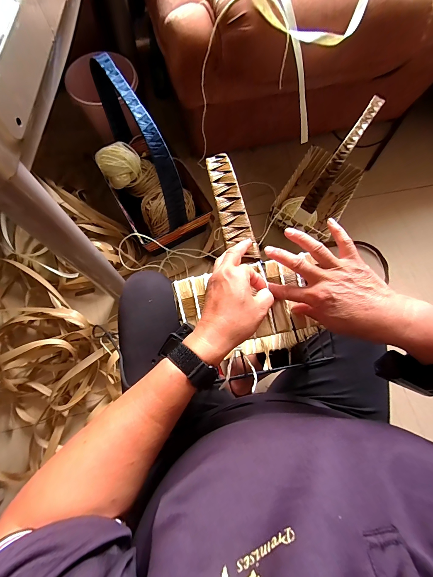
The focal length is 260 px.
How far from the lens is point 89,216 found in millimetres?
999

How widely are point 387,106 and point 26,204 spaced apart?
1524 millimetres

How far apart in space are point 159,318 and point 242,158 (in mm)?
1089

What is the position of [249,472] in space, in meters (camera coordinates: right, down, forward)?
(0.028, 0.155, 0.217)

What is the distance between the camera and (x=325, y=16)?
0.67m

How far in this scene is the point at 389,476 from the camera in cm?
20.9

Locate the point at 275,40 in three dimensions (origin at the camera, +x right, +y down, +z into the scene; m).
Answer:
(0.147, -0.620, 0.644)

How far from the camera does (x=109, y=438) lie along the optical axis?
226 millimetres

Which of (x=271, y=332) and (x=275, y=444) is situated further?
(x=271, y=332)

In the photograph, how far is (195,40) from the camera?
668 millimetres

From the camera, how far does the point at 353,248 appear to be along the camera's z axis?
12.20 inches

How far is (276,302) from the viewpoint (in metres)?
0.36

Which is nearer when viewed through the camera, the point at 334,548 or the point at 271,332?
the point at 334,548

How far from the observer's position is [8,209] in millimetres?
374

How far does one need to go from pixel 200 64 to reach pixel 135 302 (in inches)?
26.61

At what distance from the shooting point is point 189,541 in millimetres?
176

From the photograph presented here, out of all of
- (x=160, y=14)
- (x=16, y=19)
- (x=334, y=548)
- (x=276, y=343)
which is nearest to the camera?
(x=334, y=548)

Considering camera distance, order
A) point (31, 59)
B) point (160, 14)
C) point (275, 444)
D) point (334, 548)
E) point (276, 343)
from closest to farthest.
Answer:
point (334, 548) → point (275, 444) → point (31, 59) → point (276, 343) → point (160, 14)

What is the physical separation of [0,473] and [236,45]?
1373 millimetres

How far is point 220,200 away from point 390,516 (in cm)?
38.9

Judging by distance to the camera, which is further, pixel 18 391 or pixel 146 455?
pixel 18 391

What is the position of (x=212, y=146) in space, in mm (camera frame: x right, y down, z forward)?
(-19, -680, 1238)

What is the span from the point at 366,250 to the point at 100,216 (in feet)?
3.57
